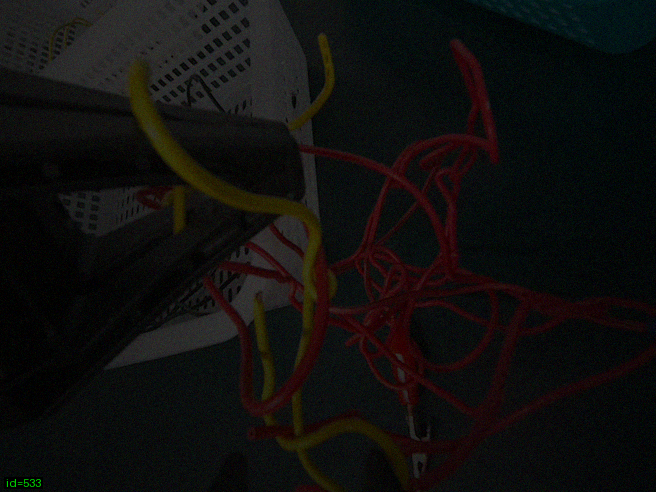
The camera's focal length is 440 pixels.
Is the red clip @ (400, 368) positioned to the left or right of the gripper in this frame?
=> Right, that's it.
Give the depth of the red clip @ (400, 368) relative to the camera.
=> 247 mm.
